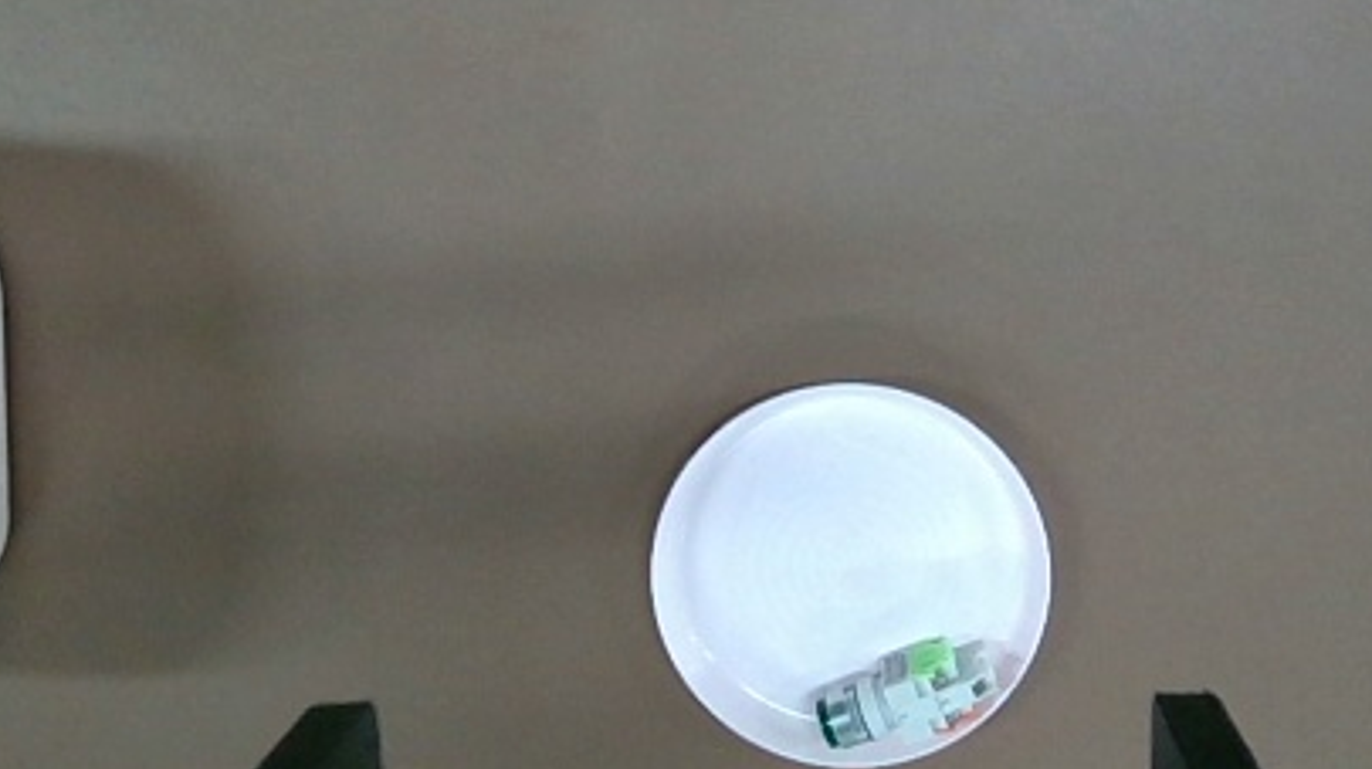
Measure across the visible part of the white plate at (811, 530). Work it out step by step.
Physical size ≈ 18.5 cm
Opposite edges: (652, 577), (1051, 577)
Size in the image = 1051 - 652 = 399 px
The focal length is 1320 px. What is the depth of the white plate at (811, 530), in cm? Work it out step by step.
Distance from the camera = focal length · physical size / size in the image = 1320 · 18.5 / 399 = 61.2 cm
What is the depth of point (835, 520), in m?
0.613
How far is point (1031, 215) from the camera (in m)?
0.600
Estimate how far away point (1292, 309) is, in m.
0.602
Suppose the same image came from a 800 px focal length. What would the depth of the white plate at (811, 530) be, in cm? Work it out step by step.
Distance from the camera = focal length · physical size / size in the image = 800 · 18.5 / 399 = 37.1 cm
